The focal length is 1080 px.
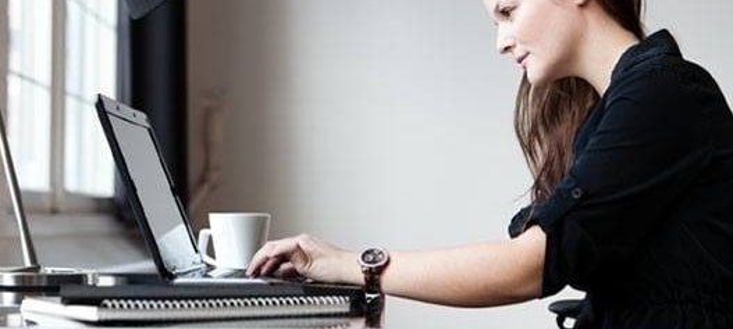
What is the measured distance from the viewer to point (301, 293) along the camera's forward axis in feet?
3.33

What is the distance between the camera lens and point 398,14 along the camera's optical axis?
361 centimetres

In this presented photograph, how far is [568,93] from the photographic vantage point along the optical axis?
5.36ft

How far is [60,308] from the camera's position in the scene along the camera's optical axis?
36.6 inches

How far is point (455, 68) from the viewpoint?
3593 mm

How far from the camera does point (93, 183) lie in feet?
10.5

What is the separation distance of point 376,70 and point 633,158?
95.2 inches

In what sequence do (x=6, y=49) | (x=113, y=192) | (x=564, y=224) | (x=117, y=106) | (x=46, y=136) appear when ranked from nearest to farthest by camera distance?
(x=564, y=224)
(x=117, y=106)
(x=6, y=49)
(x=46, y=136)
(x=113, y=192)

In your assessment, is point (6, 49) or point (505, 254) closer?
point (505, 254)

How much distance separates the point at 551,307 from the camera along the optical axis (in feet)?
5.57

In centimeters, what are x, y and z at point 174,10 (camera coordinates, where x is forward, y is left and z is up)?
(344, 61, 49)

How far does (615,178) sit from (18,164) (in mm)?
1782

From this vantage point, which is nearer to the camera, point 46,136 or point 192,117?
point 46,136

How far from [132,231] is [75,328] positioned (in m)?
2.45

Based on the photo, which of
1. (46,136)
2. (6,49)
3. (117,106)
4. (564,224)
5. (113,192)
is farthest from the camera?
(113,192)

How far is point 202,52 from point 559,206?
2628 millimetres

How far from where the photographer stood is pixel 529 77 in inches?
57.8

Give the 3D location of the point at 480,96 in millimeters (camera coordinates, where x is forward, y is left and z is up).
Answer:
(3583, -378, 226)

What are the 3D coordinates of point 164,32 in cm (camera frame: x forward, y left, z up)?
(341, 63, 41)

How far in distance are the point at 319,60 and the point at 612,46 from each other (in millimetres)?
2273

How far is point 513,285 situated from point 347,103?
2.44m

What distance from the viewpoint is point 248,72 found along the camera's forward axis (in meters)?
3.67

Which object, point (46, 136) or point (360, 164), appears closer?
point (46, 136)
